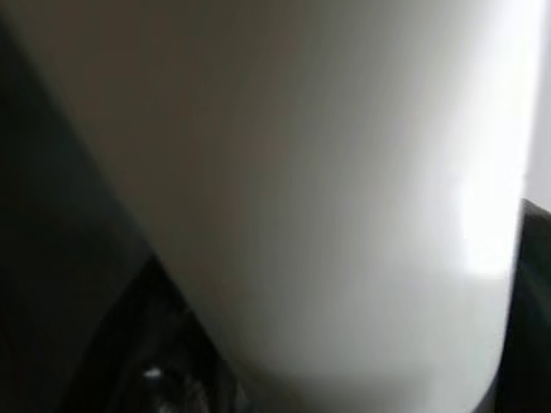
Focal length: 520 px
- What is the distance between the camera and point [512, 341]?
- Roughly 6.3 centimeters.
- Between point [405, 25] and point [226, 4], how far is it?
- Approximately 1.6 centimeters.
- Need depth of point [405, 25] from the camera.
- I'd say 4.5 centimeters.
